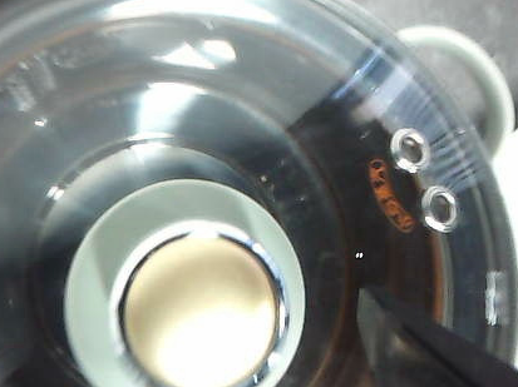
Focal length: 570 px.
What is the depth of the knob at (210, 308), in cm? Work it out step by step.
True size ≈ 4.0 cm
Edges: (134, 359), (267, 270)
Size in the image = √((267 - 134)² + (359 - 270)²) = 160 px
Depth = focal length · true size / size in the image = 570 · 4.0 / 160 = 14.2 cm
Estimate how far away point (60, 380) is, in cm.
28.6
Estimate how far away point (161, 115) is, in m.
0.292
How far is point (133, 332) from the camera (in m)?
0.140
